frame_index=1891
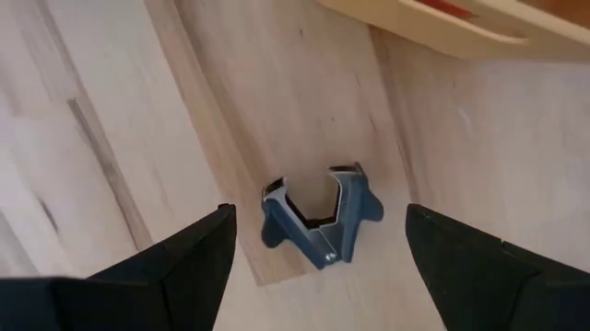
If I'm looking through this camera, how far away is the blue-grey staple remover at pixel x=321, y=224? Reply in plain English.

I'd say 14.2 centimeters.

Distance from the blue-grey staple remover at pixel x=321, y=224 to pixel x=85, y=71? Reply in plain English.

13.4 centimeters

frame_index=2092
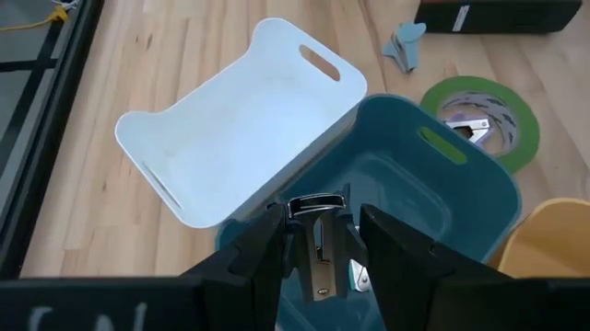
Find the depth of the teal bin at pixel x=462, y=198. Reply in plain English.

I'd say 26.6 centimeters.

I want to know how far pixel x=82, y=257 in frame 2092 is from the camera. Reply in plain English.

Approximately 29.0 centimeters.

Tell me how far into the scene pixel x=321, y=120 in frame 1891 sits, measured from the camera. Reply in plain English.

Approximately 14.5 centimeters.

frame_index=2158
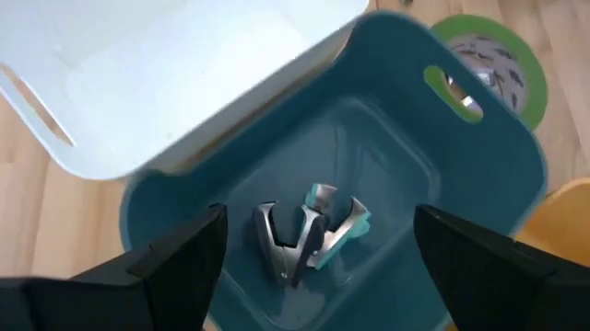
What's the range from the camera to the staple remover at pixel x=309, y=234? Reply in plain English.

Looks like 18.6 centimeters.

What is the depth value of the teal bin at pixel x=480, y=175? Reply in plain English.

The teal bin at pixel x=480, y=175 sits about 20.1 centimeters away.

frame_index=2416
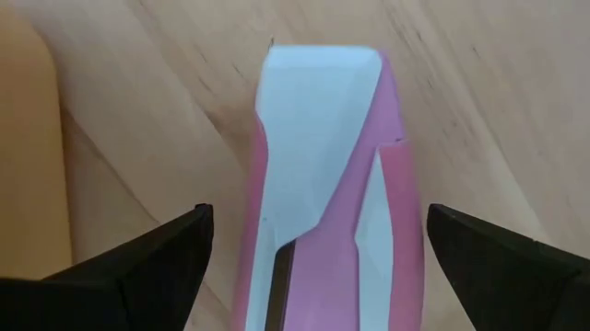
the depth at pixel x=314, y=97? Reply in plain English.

8.3 centimeters from the camera.

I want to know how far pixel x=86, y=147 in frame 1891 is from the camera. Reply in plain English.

14.9 centimeters, roughly.

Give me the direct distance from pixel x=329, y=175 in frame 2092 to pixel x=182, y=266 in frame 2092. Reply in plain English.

Approximately 16.6 centimeters.

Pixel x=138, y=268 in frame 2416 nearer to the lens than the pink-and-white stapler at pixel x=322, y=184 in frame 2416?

yes

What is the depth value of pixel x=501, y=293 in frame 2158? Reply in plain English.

Roughly 6.8 centimeters from the viewpoint.

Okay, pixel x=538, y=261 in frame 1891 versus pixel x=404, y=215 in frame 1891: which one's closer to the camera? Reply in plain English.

Closer: pixel x=538, y=261 in frame 1891

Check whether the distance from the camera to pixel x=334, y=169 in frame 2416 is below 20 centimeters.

yes

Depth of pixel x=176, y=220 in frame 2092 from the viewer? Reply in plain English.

30.2 centimeters or so.

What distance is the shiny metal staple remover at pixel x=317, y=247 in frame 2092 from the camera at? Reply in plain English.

Around 10.8 centimeters.

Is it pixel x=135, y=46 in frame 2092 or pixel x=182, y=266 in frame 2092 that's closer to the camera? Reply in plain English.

It's pixel x=182, y=266 in frame 2092.

